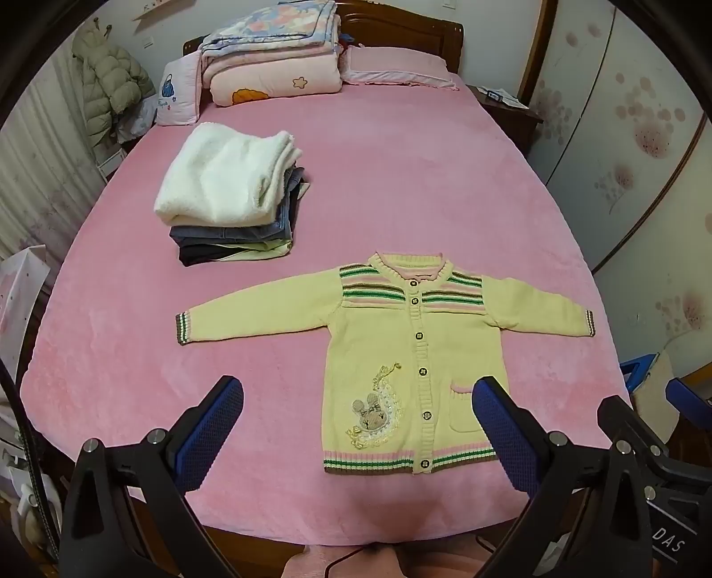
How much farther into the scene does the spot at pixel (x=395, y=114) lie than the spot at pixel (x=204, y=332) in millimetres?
440 mm

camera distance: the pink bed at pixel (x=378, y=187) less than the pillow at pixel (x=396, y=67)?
Yes

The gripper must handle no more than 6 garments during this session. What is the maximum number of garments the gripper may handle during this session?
6 garments

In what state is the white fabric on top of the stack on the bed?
Folded

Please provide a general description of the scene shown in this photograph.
The photograph shows a bedroom in which a bed with a pink cover occupies most of the view. A garment and a stack of textiles rest on the bed, with bedding near the headboard and pale floral panels to the right. Two dark gripper jaws with blue pads are visible in the foreground.

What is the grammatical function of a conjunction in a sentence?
A conjunction connects words, phrases or clauses within a sentence.

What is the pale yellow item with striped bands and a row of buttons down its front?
A knit cardigan

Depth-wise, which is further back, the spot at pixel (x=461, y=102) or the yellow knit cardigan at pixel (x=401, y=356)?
The spot at pixel (x=461, y=102)

